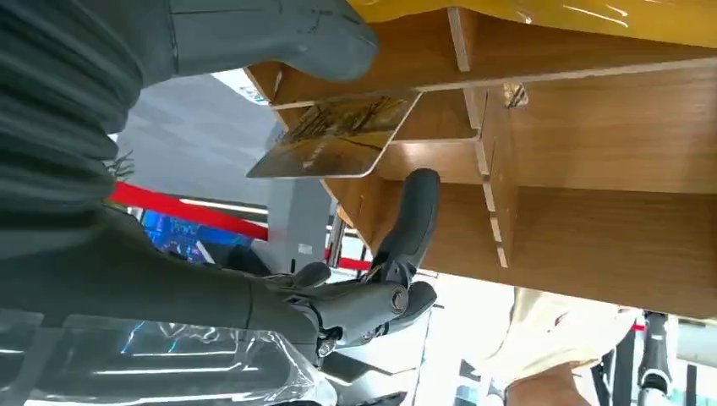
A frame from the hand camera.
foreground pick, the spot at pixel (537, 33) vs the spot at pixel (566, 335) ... spot at pixel (537, 33)
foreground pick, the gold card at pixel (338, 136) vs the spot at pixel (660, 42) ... spot at pixel (660, 42)
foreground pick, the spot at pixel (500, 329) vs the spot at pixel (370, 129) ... spot at pixel (370, 129)
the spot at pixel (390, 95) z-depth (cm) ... 13.5
